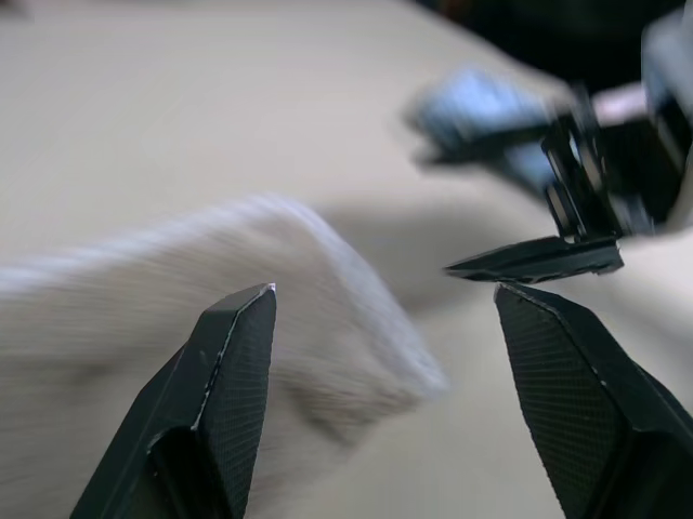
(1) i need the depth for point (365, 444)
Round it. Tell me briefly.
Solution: The camera sees point (365, 444) at a depth of 17 centimeters.
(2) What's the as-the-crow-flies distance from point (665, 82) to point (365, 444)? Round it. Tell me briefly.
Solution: The estimated distance from point (365, 444) to point (665, 82) is 17 centimeters.
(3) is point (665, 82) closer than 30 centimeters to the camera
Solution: yep
